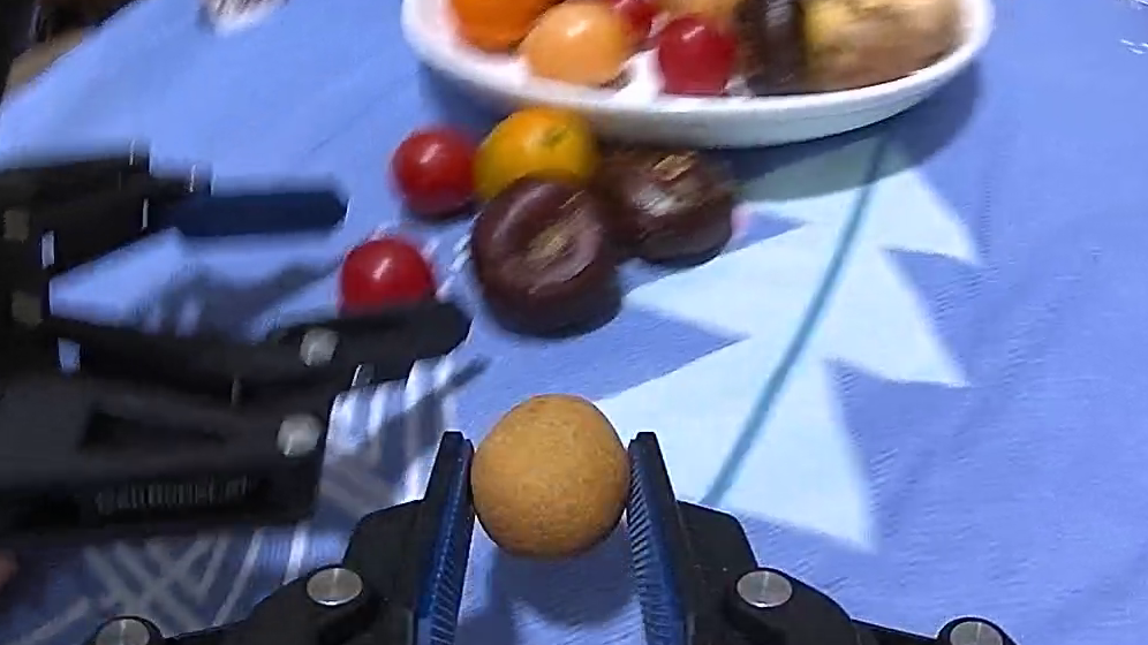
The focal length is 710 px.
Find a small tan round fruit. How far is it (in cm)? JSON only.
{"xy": [549, 487], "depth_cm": 10.3}
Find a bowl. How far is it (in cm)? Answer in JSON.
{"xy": [779, 124], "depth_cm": 20.6}
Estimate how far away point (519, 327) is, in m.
0.202
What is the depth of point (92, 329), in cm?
11.7
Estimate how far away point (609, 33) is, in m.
0.251
